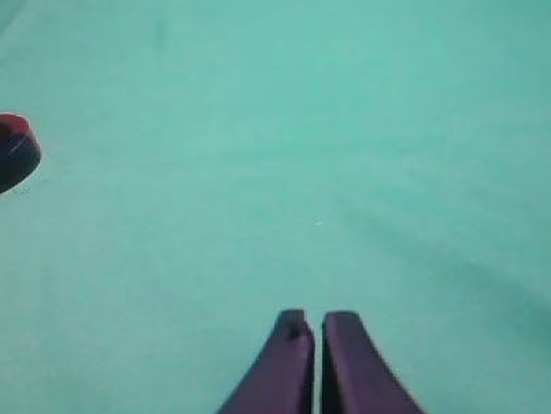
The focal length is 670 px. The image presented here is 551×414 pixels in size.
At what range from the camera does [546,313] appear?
27.6 cm

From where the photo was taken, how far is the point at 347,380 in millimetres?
88

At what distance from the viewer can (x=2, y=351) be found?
0.307 metres

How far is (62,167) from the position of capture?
1.303ft

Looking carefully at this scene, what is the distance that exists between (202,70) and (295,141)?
0.107 m

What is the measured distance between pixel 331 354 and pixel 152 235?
25.9 centimetres

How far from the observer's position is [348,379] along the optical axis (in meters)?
0.088

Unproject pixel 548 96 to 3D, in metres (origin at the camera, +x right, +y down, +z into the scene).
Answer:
(0.156, -0.063, 0.373)

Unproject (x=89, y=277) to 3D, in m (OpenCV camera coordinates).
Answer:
(-0.088, 0.033, 0.331)

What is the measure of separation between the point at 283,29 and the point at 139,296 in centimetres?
23.9

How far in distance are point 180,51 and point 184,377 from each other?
0.860 ft

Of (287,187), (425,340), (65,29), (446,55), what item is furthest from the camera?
(65,29)

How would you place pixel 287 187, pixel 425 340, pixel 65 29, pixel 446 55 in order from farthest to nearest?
pixel 65 29 > pixel 446 55 > pixel 287 187 > pixel 425 340

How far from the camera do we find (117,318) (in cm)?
31.0

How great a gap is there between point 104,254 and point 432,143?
180 mm

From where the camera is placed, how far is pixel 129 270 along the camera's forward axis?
1.082 ft

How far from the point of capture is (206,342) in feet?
0.963

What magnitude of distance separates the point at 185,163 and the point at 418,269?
149 mm

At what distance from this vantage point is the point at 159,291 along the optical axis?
318 millimetres

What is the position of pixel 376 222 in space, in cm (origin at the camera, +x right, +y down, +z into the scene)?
(4.9, 0.8, 32.7)

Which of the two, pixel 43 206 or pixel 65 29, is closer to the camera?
pixel 43 206

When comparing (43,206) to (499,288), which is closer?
(499,288)
